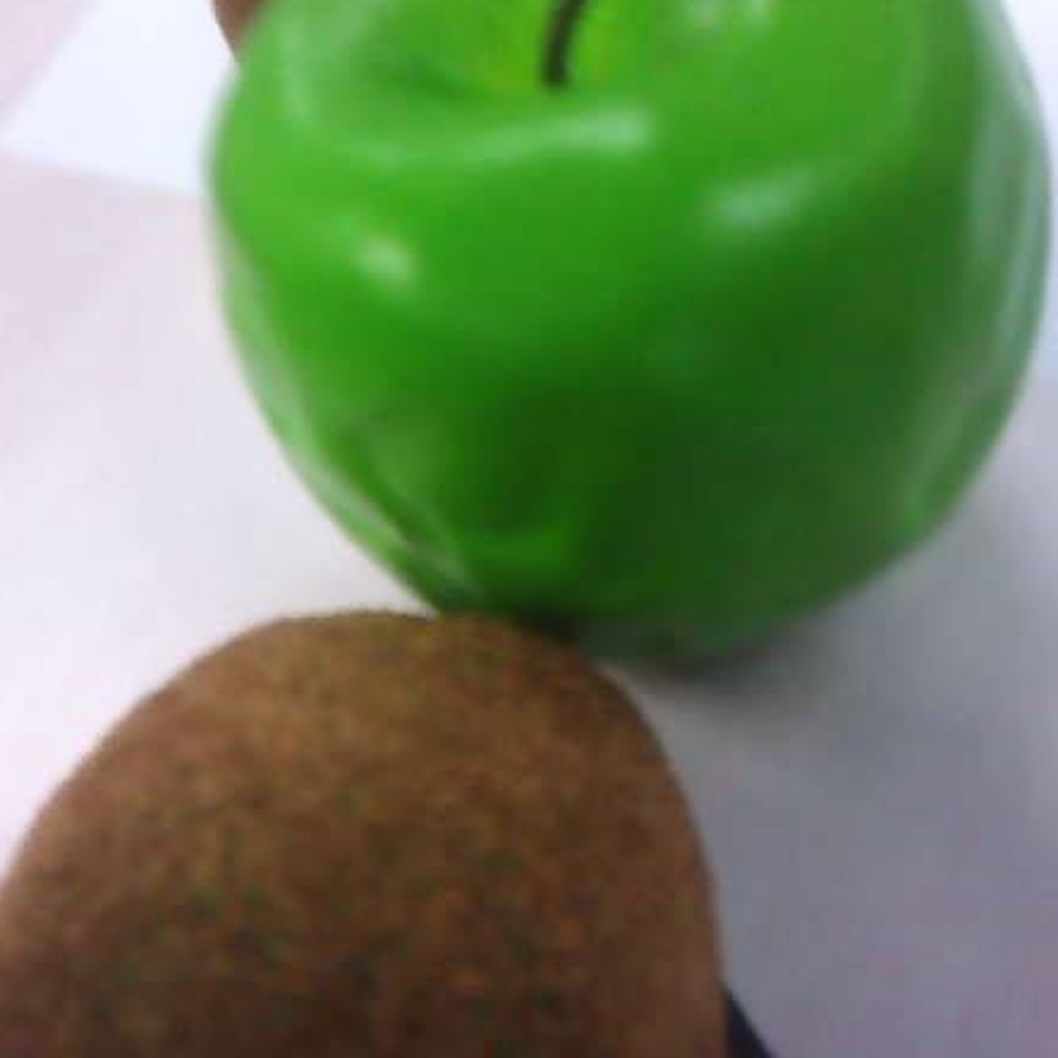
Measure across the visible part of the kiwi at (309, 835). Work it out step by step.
Actual size: about 4.8 cm
Edge pixels: (29, 835), (695, 835)
Size in the image = 695 - 29 = 666 px
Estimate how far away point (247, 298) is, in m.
0.09
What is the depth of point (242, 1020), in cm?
6.2
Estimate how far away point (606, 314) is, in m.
0.07
